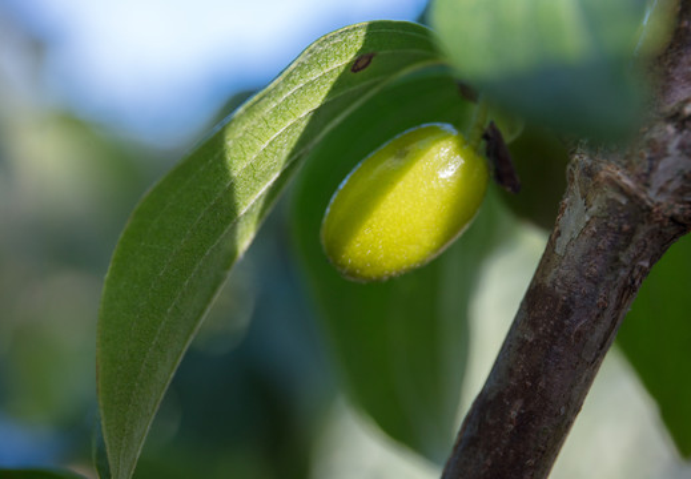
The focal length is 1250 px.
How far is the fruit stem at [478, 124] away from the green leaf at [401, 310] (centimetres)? 4.5
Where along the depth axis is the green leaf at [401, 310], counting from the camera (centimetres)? 16.3
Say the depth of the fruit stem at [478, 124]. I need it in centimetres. 12.3
